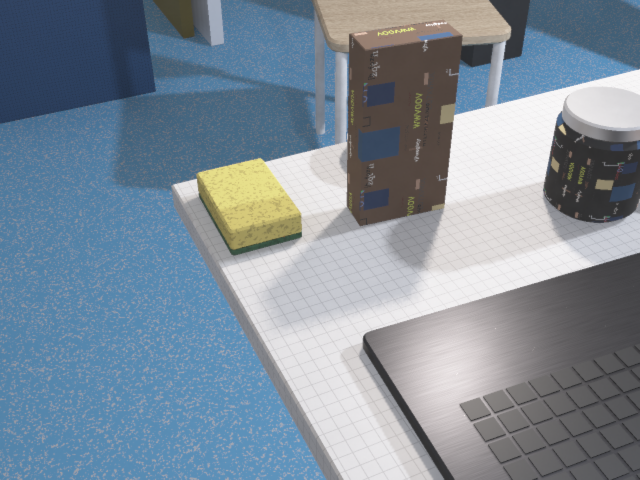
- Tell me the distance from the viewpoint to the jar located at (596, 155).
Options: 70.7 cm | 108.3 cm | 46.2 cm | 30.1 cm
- 70.7 cm
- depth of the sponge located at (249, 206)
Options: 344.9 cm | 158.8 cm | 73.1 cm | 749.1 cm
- 73.1 cm
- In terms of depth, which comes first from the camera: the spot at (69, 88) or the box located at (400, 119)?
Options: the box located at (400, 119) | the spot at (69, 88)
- the box located at (400, 119)
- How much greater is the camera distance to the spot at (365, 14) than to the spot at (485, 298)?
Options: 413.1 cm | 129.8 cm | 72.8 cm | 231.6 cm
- 129.8 cm
